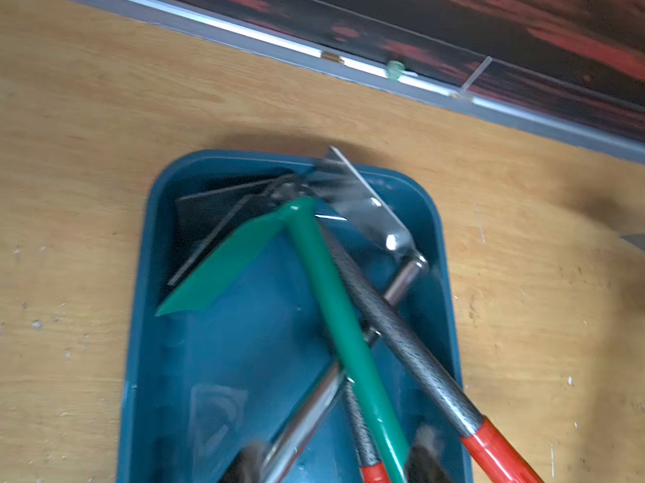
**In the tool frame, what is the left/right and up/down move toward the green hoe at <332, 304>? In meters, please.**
0.007 m to the right / 0.037 m down

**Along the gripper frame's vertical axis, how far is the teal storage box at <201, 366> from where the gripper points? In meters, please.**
0.110 m down

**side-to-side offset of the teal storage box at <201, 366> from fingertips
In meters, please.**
0.108 m to the left

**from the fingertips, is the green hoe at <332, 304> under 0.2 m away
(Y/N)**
Y

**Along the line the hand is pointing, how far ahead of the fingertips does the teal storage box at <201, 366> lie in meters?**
0.162 m

